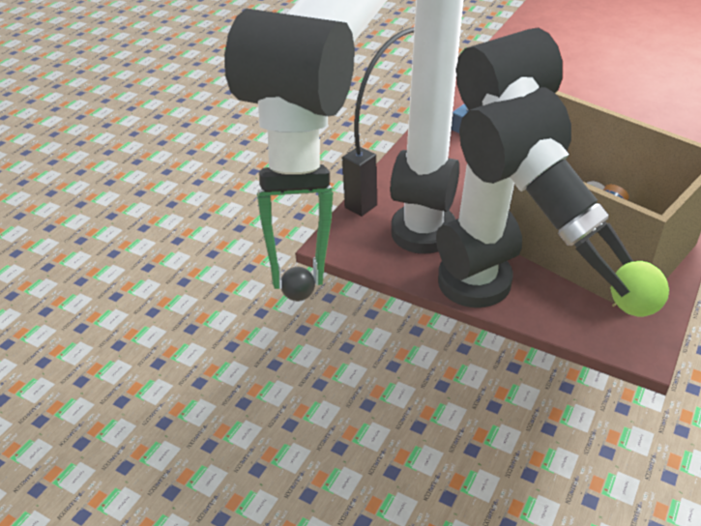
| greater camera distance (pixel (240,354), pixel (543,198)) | pixel (240,354) |
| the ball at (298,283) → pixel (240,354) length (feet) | 5.0 |
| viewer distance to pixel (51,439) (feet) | 7.1 |
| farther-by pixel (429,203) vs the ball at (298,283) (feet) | 1.7 |
